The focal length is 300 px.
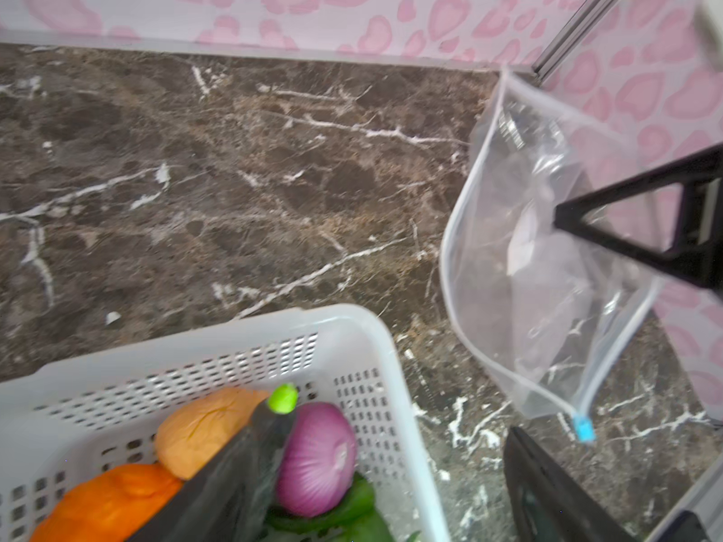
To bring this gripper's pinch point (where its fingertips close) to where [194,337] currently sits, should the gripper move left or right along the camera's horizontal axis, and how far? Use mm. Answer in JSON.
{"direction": "left", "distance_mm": 110}

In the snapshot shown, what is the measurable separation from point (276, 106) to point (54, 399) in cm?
34.9

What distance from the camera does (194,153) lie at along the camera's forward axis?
1.144 feet

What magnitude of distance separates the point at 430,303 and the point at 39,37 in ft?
1.66

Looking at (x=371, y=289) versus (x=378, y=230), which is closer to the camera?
(x=371, y=289)

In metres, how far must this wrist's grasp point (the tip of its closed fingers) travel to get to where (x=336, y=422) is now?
0.17

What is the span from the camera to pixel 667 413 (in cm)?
43.3

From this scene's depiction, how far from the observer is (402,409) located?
0.22 metres

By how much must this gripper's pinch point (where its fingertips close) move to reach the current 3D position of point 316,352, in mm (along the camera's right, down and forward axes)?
(-44, 16, 176)

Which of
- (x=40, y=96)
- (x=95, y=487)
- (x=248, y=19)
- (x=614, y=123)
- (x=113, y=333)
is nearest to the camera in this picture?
(x=95, y=487)

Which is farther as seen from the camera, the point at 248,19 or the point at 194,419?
the point at 248,19

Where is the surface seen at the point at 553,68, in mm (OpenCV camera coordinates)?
(412, -405, 625)

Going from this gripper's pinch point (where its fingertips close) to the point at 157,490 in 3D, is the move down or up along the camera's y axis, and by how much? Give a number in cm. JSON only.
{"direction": "down", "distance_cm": 8.3}

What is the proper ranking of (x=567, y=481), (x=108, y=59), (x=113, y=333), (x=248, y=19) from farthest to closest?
(x=248, y=19)
(x=108, y=59)
(x=113, y=333)
(x=567, y=481)

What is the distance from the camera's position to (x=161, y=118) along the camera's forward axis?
0.35 metres

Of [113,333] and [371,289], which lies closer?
[113,333]

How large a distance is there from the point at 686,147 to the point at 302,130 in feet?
2.06

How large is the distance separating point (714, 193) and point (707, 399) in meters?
0.65

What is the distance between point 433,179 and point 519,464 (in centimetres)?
40.2

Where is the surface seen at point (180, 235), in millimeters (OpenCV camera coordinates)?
(-181, -34, 318)

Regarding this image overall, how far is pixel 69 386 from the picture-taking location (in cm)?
17.9

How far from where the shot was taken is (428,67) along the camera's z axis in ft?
1.68

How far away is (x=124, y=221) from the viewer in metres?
0.31

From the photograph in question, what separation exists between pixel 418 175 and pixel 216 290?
29.5 cm

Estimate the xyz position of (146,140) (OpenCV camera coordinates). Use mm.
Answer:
(-228, -131, 338)

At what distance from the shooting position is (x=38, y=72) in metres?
0.33

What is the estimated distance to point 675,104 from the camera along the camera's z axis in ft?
1.57
